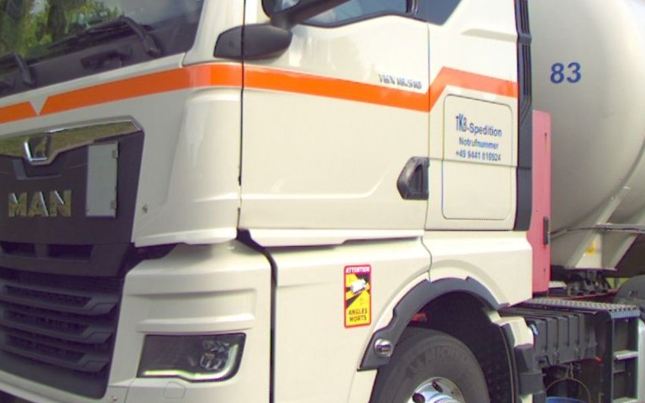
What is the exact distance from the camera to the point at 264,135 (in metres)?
3.18

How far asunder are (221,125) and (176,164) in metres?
0.26

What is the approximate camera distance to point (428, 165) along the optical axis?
386 centimetres

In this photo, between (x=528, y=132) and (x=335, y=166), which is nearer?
(x=335, y=166)

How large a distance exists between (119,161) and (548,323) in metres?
2.79

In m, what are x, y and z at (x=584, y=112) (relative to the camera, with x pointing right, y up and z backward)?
(1.77, 0.58, -6.02)

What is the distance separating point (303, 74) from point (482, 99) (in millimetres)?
1218

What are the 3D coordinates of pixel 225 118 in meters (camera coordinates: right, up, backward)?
(-0.36, 0.30, -3.07)

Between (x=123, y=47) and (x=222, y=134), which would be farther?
(x=123, y=47)

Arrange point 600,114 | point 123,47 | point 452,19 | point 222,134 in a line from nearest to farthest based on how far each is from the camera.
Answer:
point 222,134
point 123,47
point 452,19
point 600,114

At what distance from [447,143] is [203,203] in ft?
4.56

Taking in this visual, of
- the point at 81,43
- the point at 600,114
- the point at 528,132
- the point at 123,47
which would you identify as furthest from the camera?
the point at 600,114

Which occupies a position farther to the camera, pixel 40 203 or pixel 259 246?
pixel 40 203

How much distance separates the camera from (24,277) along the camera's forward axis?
4.26m

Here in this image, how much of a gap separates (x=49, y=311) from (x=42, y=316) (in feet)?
0.47

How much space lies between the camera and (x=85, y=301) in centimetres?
363

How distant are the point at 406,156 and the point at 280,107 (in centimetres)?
76

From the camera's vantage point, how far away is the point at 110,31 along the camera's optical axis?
11.4 feet

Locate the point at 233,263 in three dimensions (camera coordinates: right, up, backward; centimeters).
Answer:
(-34, -22, -313)

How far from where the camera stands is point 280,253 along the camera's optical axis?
129 inches

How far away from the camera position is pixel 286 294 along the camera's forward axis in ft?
10.6

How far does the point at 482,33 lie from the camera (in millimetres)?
4228

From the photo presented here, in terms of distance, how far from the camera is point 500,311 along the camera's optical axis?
4.40m
